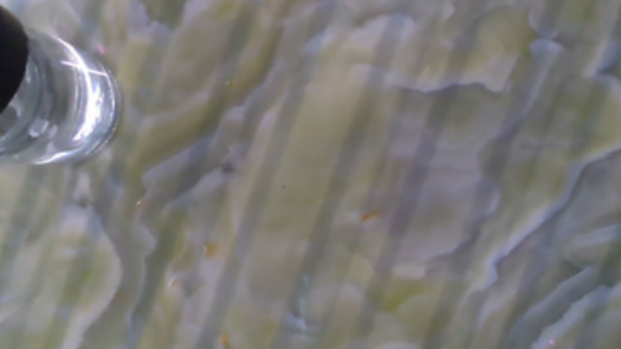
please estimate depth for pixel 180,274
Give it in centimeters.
42.9cm.

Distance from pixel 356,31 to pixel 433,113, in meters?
0.062m.

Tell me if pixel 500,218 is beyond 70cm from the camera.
No.

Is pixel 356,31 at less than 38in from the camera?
Yes.

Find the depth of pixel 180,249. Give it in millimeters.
429mm.

